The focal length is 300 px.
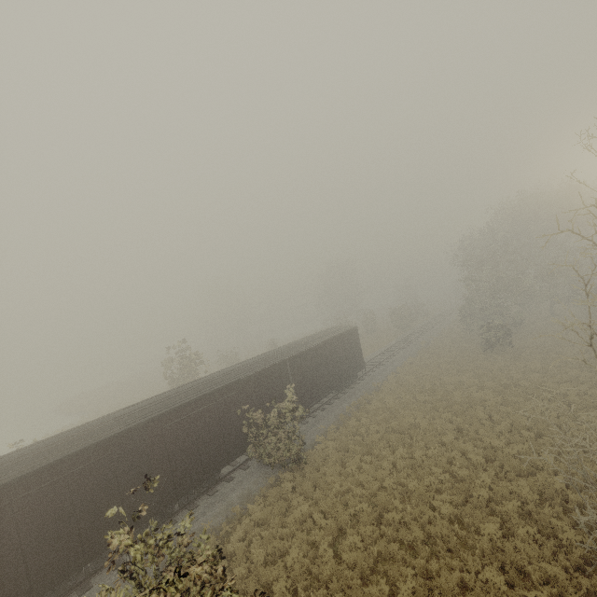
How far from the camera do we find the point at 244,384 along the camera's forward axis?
15773 mm

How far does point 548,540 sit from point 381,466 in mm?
6503

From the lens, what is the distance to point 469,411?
17.1m

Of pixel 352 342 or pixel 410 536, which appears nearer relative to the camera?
pixel 410 536

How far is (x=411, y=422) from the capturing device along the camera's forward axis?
17.5 m

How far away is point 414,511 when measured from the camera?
10984 mm

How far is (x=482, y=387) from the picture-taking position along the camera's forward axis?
20.0m

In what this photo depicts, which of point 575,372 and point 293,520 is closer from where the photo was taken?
point 293,520

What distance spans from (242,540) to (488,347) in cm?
2697

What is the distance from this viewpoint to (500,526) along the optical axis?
32.9ft

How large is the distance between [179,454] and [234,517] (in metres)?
3.61

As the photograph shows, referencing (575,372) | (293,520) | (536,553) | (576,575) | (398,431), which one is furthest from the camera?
(575,372)

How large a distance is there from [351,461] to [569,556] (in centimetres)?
805

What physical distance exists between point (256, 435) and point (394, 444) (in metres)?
7.25

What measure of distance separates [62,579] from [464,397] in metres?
20.9

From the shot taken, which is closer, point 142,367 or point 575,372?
point 575,372

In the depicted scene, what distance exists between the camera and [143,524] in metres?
11.2

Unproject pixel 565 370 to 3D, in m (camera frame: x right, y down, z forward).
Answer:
(18.07, 4.89, 20.19)

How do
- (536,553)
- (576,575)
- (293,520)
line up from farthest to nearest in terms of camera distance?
(293,520), (536,553), (576,575)

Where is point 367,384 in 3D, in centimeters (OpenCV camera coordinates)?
(584, 725, 2509)
